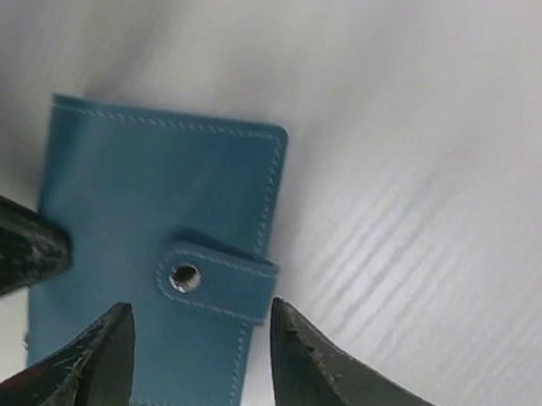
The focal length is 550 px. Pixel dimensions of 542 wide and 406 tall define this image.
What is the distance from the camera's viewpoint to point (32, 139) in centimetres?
18.9

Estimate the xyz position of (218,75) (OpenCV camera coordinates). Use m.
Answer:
(-0.018, -0.043, 0.188)

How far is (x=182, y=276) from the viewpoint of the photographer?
17.7cm

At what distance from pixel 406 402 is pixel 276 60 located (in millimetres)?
131

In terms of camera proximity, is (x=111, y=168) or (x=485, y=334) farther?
(x=485, y=334)

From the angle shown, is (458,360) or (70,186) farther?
(458,360)

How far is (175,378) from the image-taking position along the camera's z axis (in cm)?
18.3

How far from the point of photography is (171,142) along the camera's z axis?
17.2 cm

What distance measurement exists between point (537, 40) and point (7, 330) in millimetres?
214

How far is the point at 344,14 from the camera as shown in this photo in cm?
18.6

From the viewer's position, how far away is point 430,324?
202 millimetres

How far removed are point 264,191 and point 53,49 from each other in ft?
0.29

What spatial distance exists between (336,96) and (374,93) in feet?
0.04

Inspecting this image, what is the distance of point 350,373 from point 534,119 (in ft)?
0.44

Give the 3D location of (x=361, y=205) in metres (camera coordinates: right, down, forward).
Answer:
(0.031, 0.001, 0.195)

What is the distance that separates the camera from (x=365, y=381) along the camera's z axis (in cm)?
9.2

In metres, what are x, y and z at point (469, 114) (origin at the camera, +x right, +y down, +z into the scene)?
(0.066, -0.029, 0.192)

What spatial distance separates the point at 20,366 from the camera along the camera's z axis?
0.20 metres

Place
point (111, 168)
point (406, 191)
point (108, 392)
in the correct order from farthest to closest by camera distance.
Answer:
point (406, 191) → point (111, 168) → point (108, 392)

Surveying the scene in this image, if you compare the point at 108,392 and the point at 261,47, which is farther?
the point at 261,47

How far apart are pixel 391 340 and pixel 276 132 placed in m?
0.09

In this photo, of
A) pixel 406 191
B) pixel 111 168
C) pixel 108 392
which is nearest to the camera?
pixel 108 392

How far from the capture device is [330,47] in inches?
7.38
